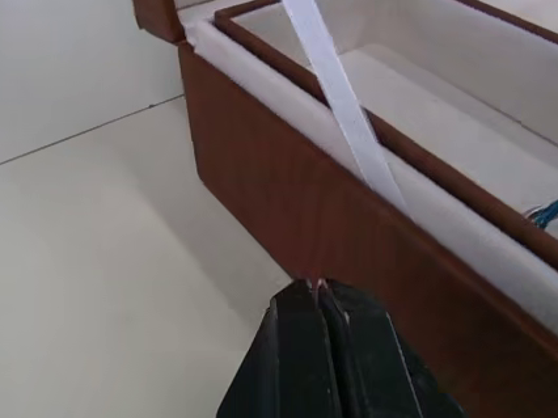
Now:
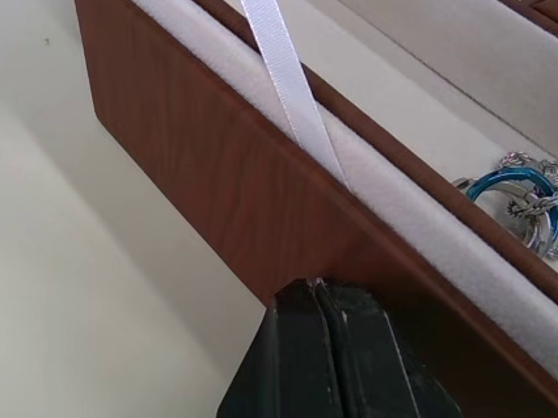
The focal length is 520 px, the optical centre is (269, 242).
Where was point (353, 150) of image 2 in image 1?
moved
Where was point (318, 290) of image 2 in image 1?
on the gripper
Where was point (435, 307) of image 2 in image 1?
moved
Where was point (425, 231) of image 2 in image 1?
moved
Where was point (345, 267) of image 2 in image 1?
moved
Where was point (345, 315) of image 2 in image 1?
on the gripper
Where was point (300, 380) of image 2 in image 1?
on the gripper
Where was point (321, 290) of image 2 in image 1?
on the gripper
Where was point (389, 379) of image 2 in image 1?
on the gripper
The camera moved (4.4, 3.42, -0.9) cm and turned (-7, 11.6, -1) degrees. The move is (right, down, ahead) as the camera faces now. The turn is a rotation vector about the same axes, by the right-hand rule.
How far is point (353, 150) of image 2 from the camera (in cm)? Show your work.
In image 1: it moved, so can't triangulate
Depth by eye ≈ 8.4 cm
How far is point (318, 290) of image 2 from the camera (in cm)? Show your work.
In image 1: it moves with the camera, so can't triangulate
Depth by eye ≈ 8.4 cm
